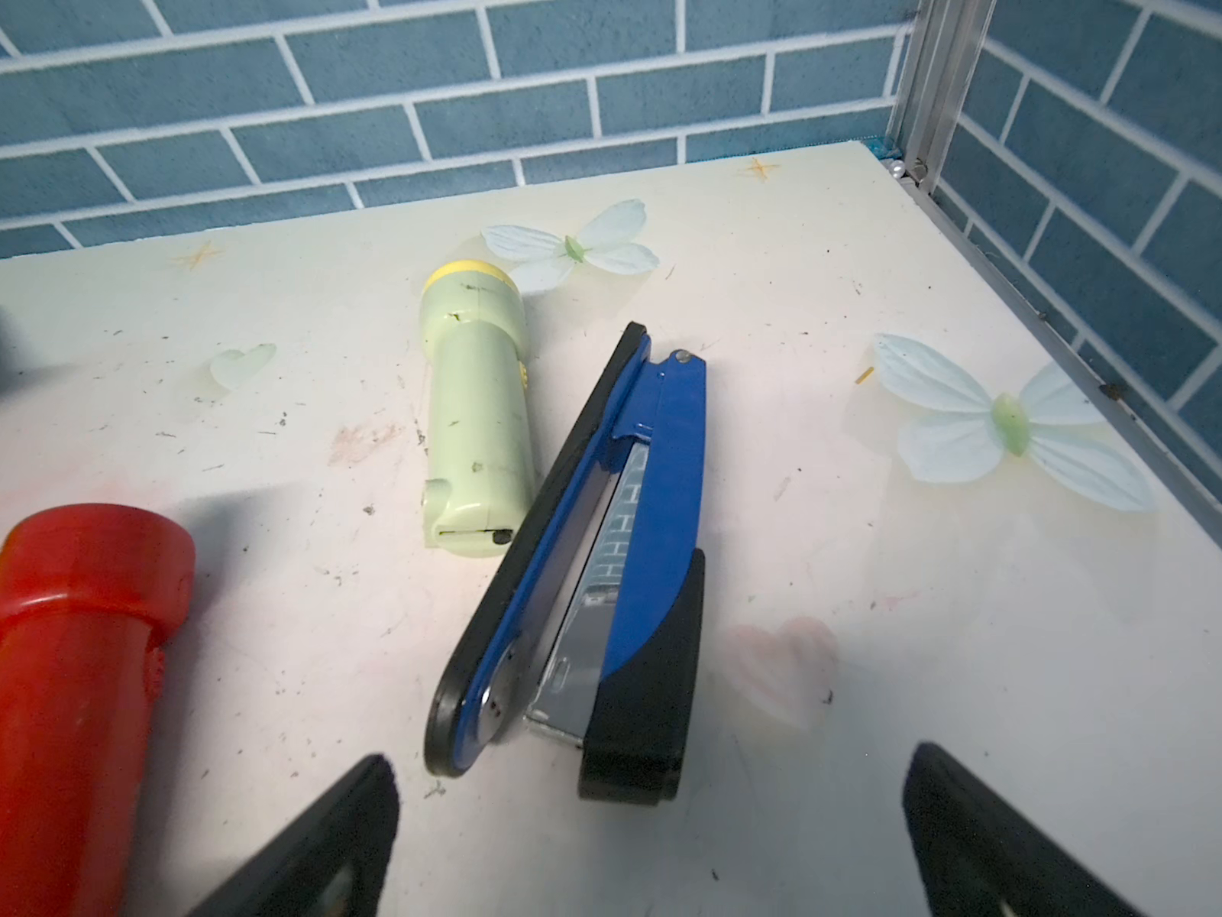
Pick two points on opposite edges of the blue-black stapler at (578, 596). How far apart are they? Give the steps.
Real size: about 13.0 cm
Edge pixels: (556, 737), (618, 344)
Size in the image = sqrt((618 - 556)^2 + (737 - 344)^2) = 398 px
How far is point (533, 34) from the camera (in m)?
0.329
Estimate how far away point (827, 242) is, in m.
0.308
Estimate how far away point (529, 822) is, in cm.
14.1
